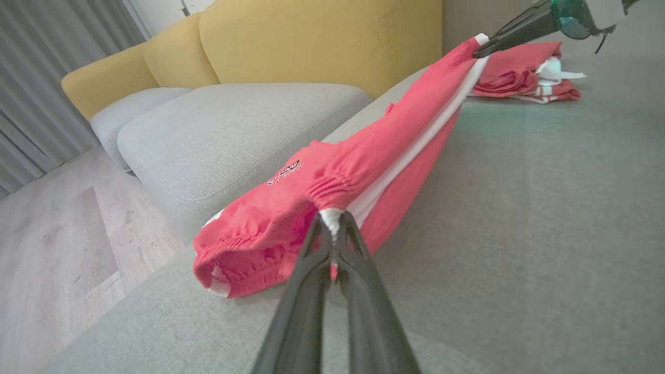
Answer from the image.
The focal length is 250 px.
### which is deeper pixel <133, 234> or pixel <104, 47>
A. pixel <104, 47>
B. pixel <133, 234>
A.

### Depth of pixel <163, 216> from the viewer?
A. 0.249 metres
B. 0.407 metres
C. 1.089 metres
D. 0.665 metres
C.

### In this picture, how far from the camera is pixel <514, 141>?
A. 0.580 metres
B. 0.125 metres
C. 0.269 metres
C.

### Of the two, pixel <97, 141> and pixel <70, 265>, which is closest to the camera?
A. pixel <97, 141>
B. pixel <70, 265>
B.

### Give me the range from the camera to pixel <220, 199>.
A. 0.466 metres
B. 2.075 metres
C. 0.983 metres
D. 4.378 metres
A.

